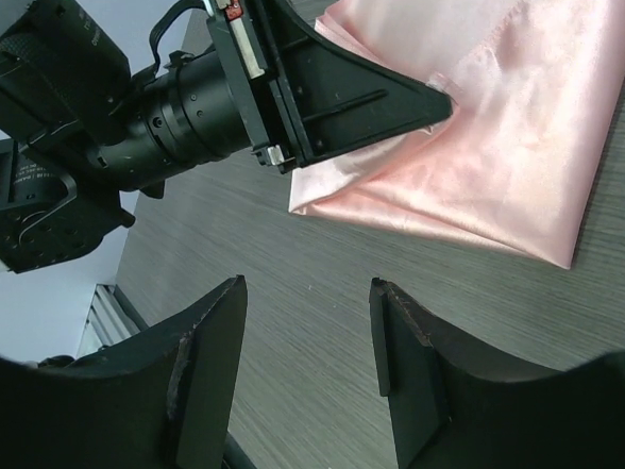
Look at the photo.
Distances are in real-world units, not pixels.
Measure pixel (256, 99) to pixel (360, 281), straight line. Reply in plain English.
Answer: Roughly 0.170 m in a straight line.
Which is farther away in this picture, pixel (256, 99) or pixel (562, 6)? Reply in plain English.
Answer: Pixel (562, 6) lies farther out.
How far is pixel (546, 225) from pixel (279, 113)? Reply in plain English.
Answer: It's about 0.160 m.
Is pixel (360, 281) or is pixel (546, 225) the farther one from the camera? Reply in plain English.
Answer: Farther: pixel (360, 281)
Judging by depth only, is pixel (279, 113) nearer to the viewer than pixel (347, 10)?
Answer: Yes.
So how far away from us is pixel (478, 232) in this picture? Reply in plain English.
Answer: The camera is 0.260 m from pixel (478, 232).
